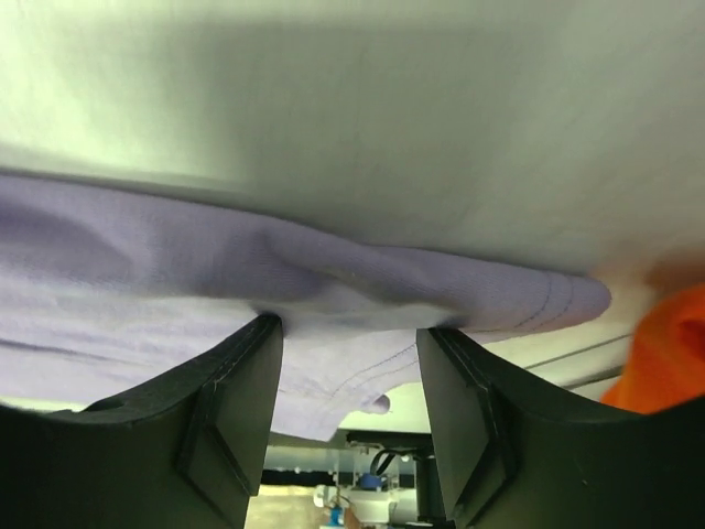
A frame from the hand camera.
Prompt: Where along the depth axis is the purple hem at [220, 265], counting from the camera?
Response: 4.3 inches

Prompt: the depth at the orange cloth at [672, 353]?
Response: 4.2 inches

Prompt: Quick one: depth of point [322, 291]?
Response: 4.7 inches

Prompt: Check whether the distance from the camera to point [555, 301] is below 2 inches. Return a boolean.
Response: False

Prompt: Can you tell how far point [329, 42] is from the camera?
Response: 2.5 inches

